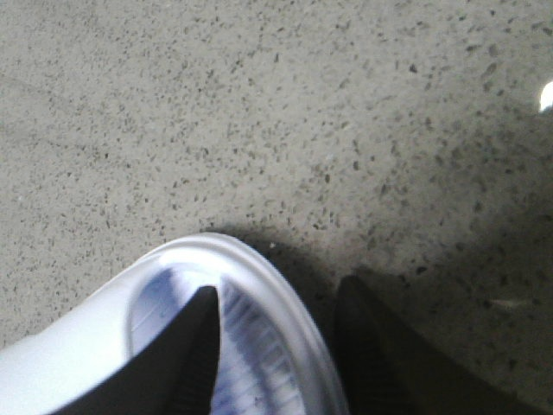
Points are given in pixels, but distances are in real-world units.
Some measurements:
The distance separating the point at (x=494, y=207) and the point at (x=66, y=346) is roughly 13.0 centimeters.
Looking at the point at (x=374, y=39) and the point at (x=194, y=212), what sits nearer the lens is the point at (x=374, y=39).
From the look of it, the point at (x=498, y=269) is 10.8 centimeters from the camera.
